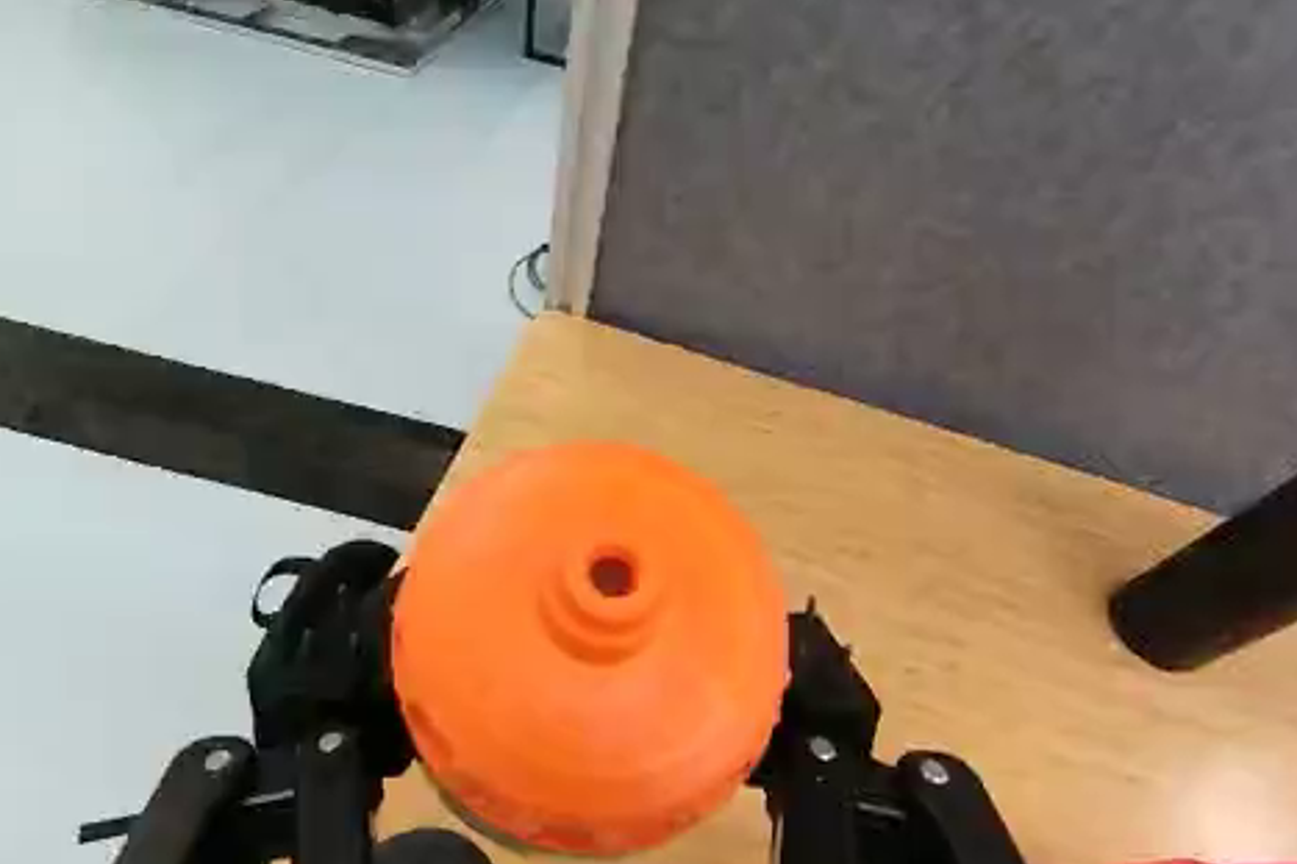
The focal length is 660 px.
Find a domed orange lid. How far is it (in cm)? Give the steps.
Pixel: (590, 607)
Opposite edges: (590, 445), (590, 851)
Apparent span = 851 − 445 = 406 px
Real span ≈ 6.7 cm
Distance = focal length × real span / apparent span = 660 × 6.7 / 406 = 10.9 cm
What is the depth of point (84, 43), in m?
2.288
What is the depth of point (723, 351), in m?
0.660
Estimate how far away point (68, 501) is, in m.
1.248
